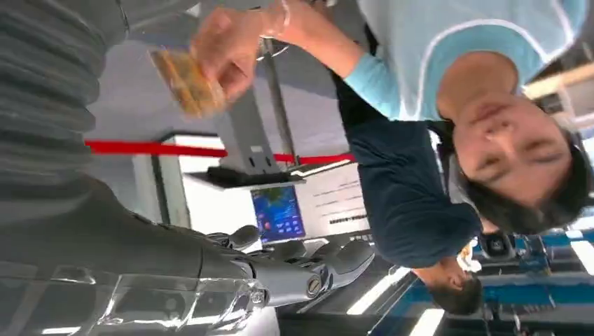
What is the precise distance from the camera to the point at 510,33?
1.773ft

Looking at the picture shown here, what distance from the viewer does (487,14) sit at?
1.775 feet

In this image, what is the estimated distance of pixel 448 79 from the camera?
597 mm

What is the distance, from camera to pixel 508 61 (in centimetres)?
55.2

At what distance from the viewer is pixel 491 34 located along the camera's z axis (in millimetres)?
549
